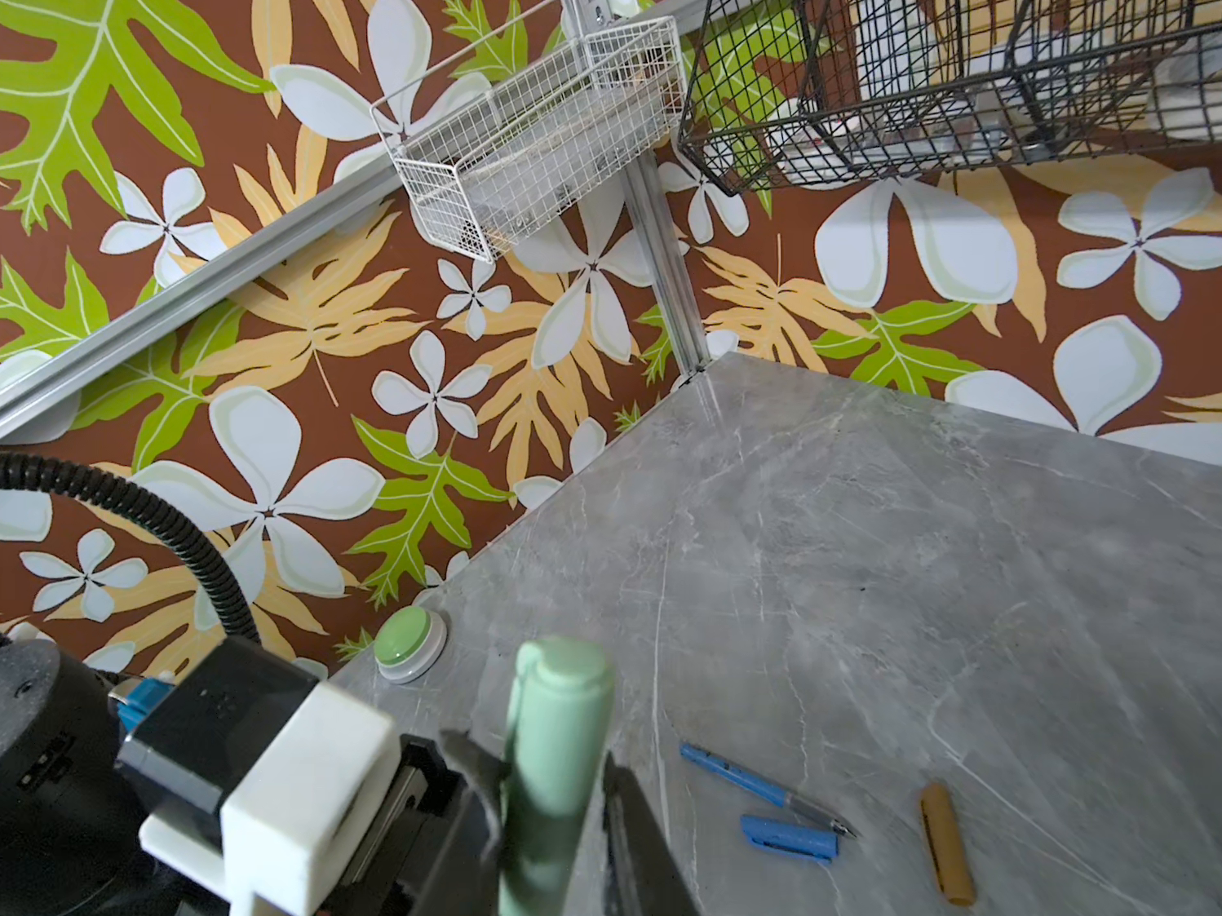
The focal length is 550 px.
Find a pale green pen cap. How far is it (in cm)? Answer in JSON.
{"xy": [559, 786], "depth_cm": 8.3}
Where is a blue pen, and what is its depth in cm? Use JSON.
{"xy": [706, 759], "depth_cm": 40.8}
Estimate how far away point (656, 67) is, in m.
0.553
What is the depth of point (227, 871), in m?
0.113
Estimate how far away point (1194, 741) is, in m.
0.306
